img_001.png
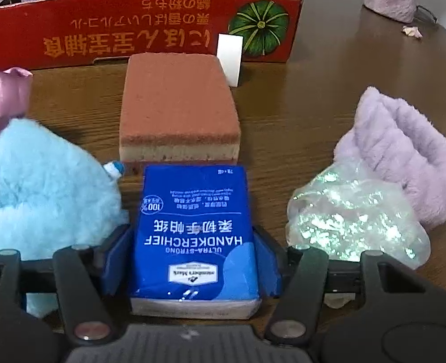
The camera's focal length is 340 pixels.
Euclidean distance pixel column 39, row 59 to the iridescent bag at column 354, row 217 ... 285 millimetres
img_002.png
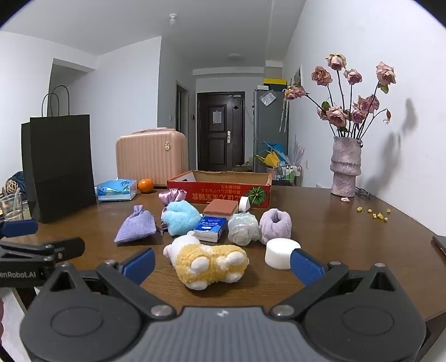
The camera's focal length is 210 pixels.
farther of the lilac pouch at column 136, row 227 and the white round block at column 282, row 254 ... the lilac pouch
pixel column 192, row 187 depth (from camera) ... 635 millimetres
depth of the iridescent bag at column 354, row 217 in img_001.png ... 131 millimetres
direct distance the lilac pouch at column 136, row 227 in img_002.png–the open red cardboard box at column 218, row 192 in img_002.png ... 290 millimetres
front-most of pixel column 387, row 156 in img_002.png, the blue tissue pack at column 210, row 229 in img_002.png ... the blue tissue pack at column 210, row 229 in img_002.png
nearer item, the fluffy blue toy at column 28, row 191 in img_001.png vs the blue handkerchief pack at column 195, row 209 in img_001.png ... the fluffy blue toy
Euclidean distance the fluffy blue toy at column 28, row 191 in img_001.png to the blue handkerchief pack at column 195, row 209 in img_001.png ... 74 millimetres
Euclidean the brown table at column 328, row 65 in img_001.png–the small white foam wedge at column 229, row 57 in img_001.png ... 129 millimetres
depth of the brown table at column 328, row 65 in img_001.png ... 330 millimetres
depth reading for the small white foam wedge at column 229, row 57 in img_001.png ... 260 millimetres
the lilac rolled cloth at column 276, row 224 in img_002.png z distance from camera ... 370 millimetres
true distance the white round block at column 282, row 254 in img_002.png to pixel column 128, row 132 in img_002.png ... 3263 millimetres
